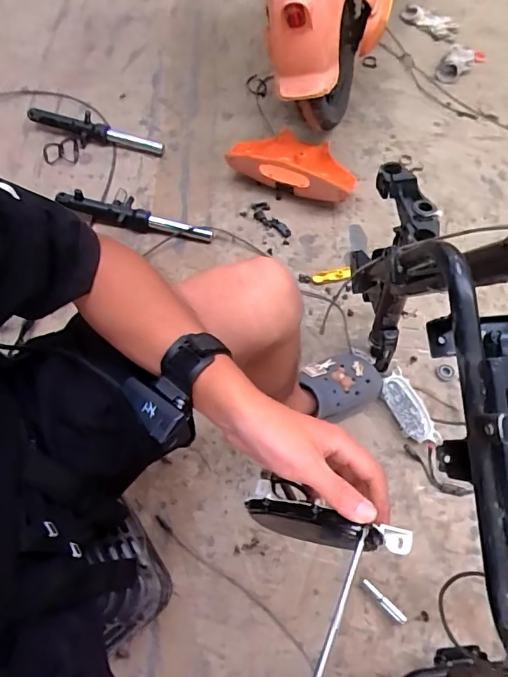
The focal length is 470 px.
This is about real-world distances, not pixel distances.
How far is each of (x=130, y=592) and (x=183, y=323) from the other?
39.3cm

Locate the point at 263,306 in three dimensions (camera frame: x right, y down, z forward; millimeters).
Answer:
(9, -30, 447)

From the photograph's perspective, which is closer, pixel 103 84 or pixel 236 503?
pixel 236 503

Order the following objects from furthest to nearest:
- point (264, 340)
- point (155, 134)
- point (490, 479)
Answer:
point (155, 134) > point (264, 340) > point (490, 479)

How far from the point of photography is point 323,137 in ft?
3.75

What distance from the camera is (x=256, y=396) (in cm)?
37.5

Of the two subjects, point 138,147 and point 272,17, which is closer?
point 272,17

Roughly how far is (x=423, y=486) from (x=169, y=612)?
467mm

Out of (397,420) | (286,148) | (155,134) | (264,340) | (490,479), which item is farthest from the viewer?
(155,134)

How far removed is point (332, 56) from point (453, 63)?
53.1cm

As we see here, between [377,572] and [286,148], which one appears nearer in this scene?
[377,572]

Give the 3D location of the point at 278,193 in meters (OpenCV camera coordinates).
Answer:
(0.057, -0.335, 1.086)

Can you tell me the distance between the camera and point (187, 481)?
0.82m

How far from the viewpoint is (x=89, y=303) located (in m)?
0.42

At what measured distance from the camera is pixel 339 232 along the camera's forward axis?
1038mm

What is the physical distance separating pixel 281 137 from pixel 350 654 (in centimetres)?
101.9

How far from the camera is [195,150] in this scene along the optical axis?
45.26 inches

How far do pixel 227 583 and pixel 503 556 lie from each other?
1.777ft

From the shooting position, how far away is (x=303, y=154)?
3.532 feet

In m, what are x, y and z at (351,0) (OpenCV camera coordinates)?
(0.209, -0.722, 1.005)

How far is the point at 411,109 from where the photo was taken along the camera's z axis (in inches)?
46.96

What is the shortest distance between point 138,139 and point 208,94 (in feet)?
0.93

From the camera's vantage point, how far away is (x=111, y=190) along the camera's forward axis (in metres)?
1.09
